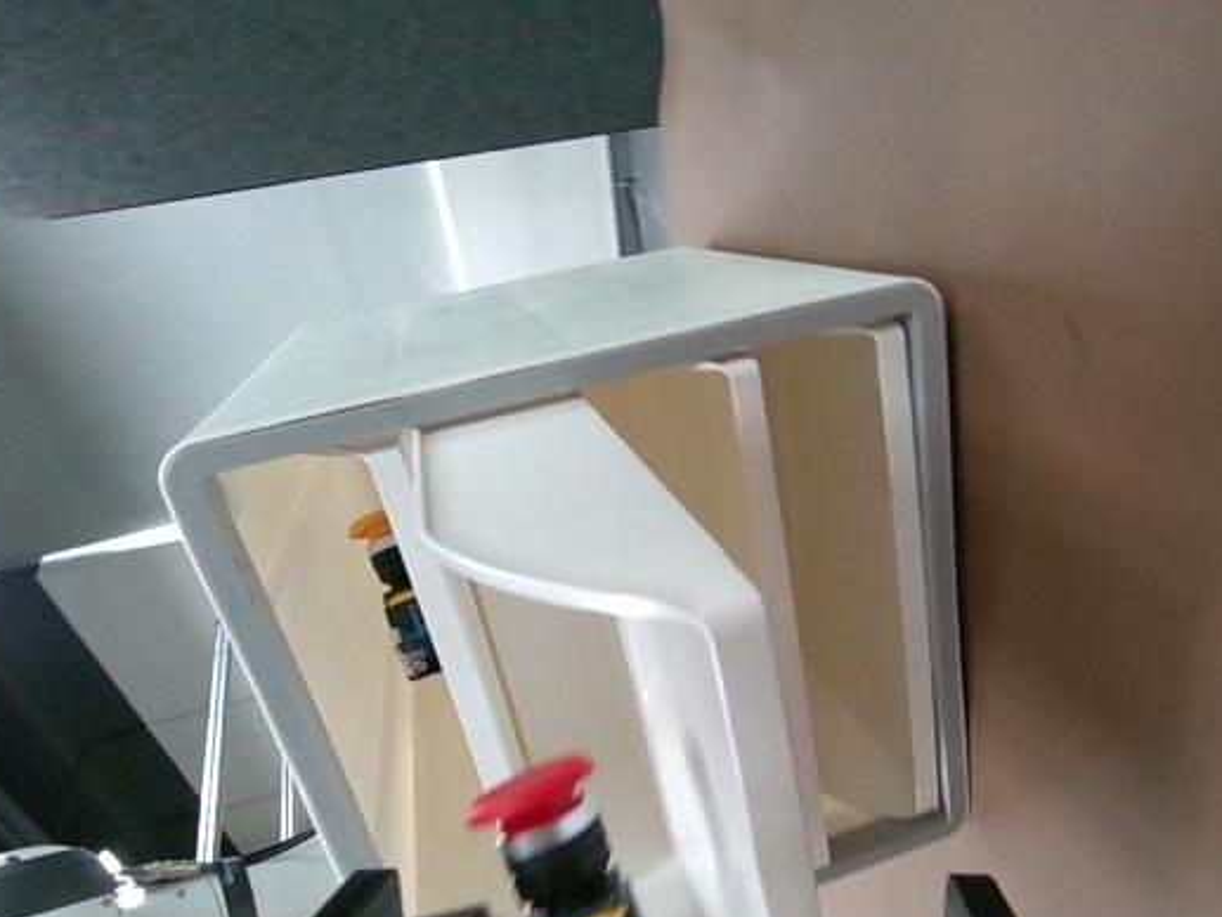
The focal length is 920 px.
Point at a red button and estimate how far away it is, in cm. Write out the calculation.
Pixel: (537, 802)
Edge pixels: (468, 825), (589, 776)
Size in the image = √((589 - 468)² + (825 - 776)²) = 131 px
Actual size ≈ 4.5 cm
Depth = focal length · actual size / size in the image = 920 · 4.5 / 131 = 31.6 cm
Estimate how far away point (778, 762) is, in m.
0.213
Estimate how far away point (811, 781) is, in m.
0.427
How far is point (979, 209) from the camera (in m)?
0.331
